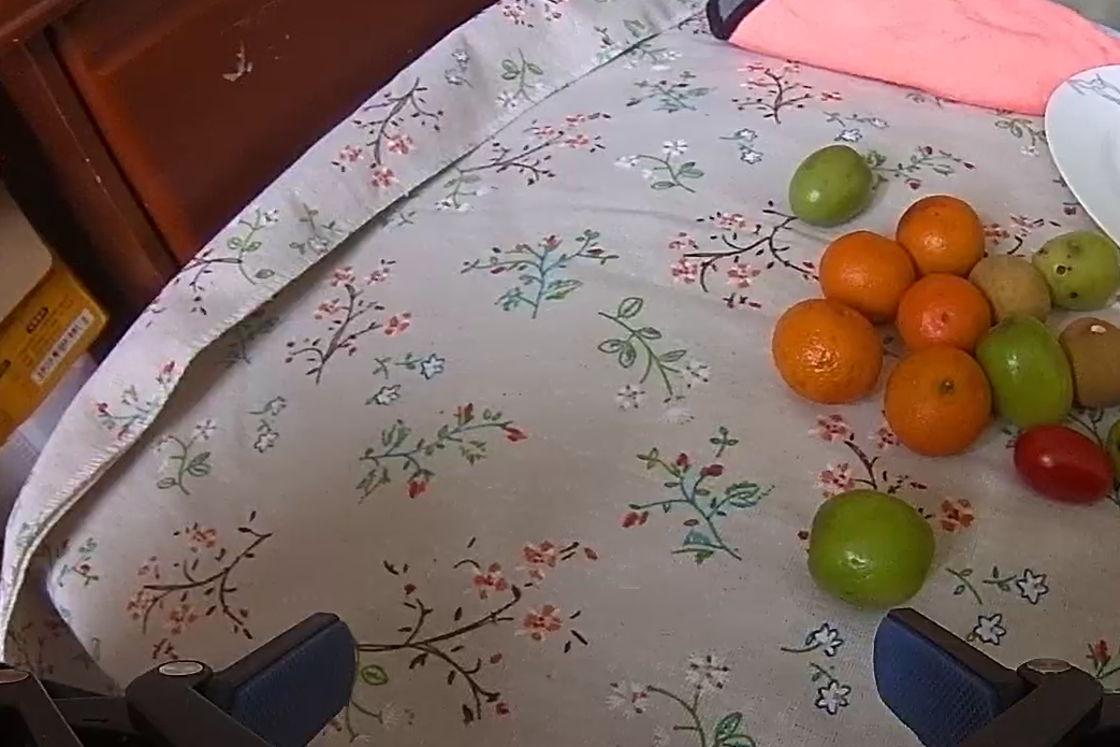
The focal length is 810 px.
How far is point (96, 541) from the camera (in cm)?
24.5
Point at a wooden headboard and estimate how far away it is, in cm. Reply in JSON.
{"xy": [188, 25], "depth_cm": 26.3}
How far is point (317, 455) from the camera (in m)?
0.261
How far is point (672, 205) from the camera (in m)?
0.308
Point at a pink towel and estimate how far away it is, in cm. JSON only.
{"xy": [857, 15], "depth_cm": 35.4}
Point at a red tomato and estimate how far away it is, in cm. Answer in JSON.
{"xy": [1065, 465], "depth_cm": 20.4}
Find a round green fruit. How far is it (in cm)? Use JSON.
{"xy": [869, 548], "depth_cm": 19.0}
